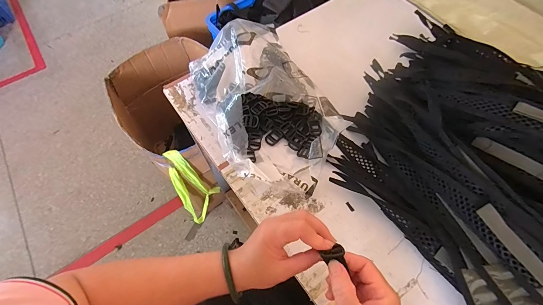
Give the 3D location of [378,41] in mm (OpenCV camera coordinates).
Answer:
(257, -267, 671)

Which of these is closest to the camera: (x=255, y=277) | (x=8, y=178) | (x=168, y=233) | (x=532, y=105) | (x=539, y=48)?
(x=255, y=277)

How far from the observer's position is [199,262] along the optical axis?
13.50 inches

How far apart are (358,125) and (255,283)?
37.0cm

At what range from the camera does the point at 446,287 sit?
423mm

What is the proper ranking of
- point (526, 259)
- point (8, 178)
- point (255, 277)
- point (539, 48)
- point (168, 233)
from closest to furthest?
point (255, 277), point (526, 259), point (539, 48), point (168, 233), point (8, 178)

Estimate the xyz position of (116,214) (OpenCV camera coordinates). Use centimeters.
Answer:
(-70.8, 28.3, 127.7)

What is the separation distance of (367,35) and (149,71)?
2.832 ft

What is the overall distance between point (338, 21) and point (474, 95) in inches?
15.42

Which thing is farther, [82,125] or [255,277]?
[82,125]

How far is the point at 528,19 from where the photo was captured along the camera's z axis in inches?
26.89

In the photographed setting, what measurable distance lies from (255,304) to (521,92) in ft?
1.834

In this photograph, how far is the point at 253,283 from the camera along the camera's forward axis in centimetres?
32.3

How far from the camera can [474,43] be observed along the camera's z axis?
0.650 m

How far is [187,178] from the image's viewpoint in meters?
0.935

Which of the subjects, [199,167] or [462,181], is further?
[199,167]

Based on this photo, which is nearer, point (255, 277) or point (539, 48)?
point (255, 277)

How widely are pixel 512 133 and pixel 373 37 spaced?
37.3 cm

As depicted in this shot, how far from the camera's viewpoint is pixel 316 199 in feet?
1.661

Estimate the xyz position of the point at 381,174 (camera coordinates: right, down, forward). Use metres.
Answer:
(0.203, 0.041, 0.513)

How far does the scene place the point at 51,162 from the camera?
1.420 metres

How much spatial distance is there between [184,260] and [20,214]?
1403 mm

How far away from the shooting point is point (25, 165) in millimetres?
1405
